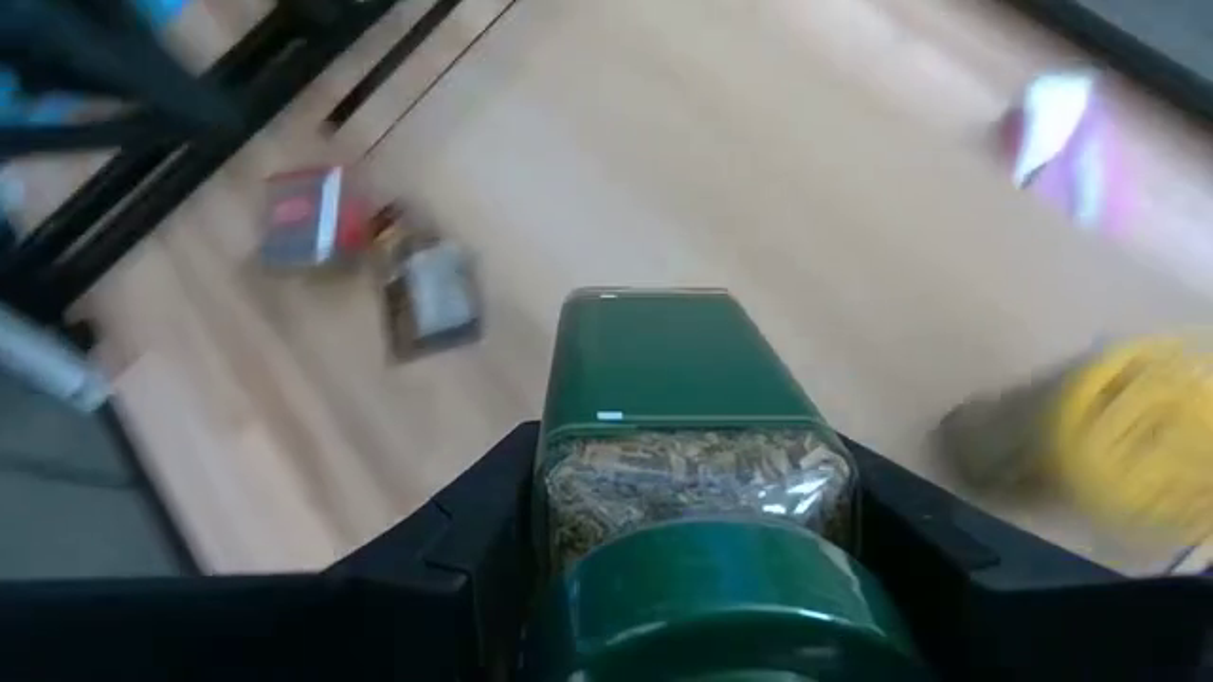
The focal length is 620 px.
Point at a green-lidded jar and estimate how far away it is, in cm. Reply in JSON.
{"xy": [755, 607], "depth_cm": 5.9}
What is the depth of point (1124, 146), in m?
0.40
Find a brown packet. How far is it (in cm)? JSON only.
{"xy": [427, 287], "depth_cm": 47.7}
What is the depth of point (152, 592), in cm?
3.4
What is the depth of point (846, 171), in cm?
28.5
